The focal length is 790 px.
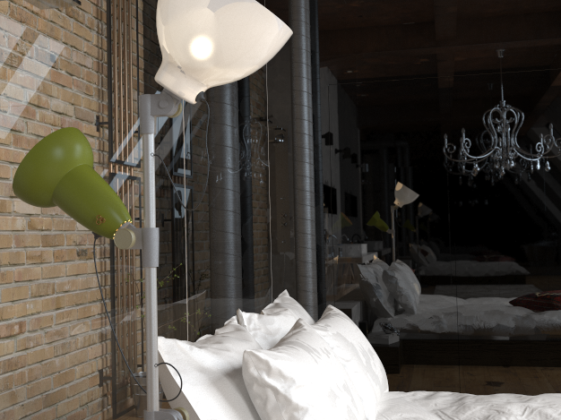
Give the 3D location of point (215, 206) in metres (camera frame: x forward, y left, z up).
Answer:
(3.21, 0.26, 0.01)

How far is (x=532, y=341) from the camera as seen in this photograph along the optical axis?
479 centimetres

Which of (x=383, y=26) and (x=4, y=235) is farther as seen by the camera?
(x=383, y=26)

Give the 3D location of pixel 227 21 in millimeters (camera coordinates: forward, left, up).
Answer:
(1373, 93, 327)

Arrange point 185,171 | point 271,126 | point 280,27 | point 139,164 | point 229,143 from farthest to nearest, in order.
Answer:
point 271,126
point 229,143
point 185,171
point 139,164
point 280,27

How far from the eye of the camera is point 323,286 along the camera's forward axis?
505 cm

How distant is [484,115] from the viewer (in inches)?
192

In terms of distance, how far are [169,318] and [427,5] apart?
3.11 m

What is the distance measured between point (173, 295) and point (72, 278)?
756 mm

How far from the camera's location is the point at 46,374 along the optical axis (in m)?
1.81

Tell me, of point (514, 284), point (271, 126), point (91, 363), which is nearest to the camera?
point (91, 363)

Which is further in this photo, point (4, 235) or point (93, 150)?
point (93, 150)

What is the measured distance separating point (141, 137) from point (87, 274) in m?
0.56

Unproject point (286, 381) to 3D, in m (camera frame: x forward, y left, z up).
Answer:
(1.98, -0.01, -0.42)

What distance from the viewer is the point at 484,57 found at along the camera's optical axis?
4881 millimetres

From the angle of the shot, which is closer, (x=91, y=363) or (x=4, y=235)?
(x=4, y=235)

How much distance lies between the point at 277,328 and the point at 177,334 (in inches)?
14.5

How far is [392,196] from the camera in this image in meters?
4.97

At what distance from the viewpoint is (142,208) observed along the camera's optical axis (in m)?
2.42

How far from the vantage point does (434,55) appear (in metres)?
4.95

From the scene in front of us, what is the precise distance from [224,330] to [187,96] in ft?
4.03

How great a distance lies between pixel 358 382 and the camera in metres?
2.75

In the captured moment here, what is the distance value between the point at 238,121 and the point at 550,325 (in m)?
2.38
